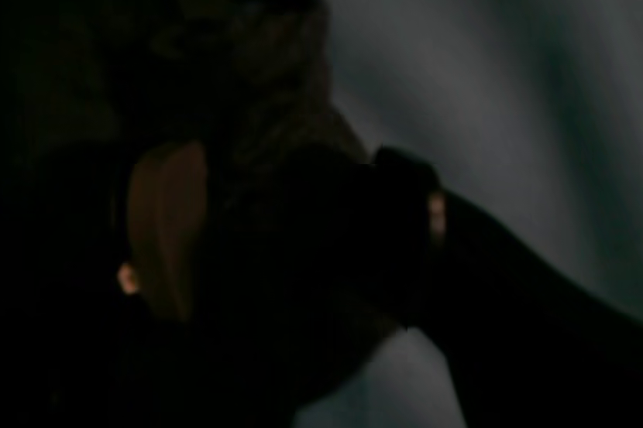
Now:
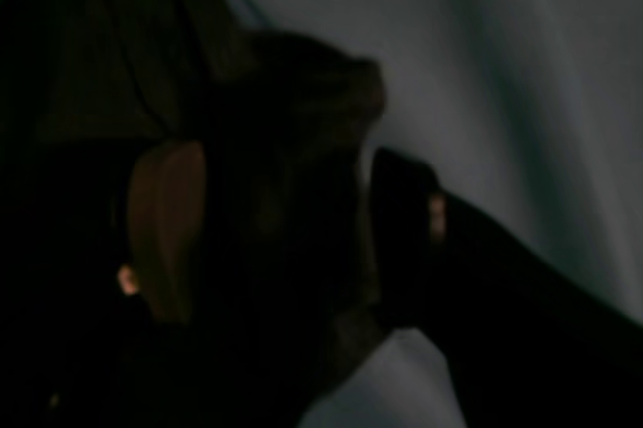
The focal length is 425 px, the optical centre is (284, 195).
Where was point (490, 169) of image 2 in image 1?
[522, 143]
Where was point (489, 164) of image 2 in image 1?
[520, 137]
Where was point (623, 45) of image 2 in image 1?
out of view
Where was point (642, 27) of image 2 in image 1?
out of view
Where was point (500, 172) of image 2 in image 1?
[534, 145]
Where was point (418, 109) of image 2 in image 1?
[438, 76]
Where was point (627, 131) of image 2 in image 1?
out of view
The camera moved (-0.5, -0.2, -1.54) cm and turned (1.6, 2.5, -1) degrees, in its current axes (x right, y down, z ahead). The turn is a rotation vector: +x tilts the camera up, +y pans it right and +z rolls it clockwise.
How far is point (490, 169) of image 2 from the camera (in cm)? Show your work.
Same point in image 1: (522, 143)
Lens distortion: small
Without the rotation = (522, 143) rotated by (-1.6, -2.5, 1) degrees = (498, 160)
Disparity in y = 160 - 169 = -9 px, too small to triangulate
Depth ≈ 15.0 cm
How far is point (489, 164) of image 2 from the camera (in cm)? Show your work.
Same point in image 1: (520, 137)
Lens distortion: small
Without the rotation = (520, 137) rotated by (-1.6, -2.5, 1) degrees = (496, 154)
Disparity in y = 154 - 164 = -10 px
Pixels from centre = 154 - 195 = -41 px
Depth = (focal length * move down - pixels from centre * move ahead) / disparity = (425 * (-0.2) - (-41) * (-1.54)) / (-10) = (-85 - 63.14) / (-10) = -148.14 / (-10) = 14.8 cm
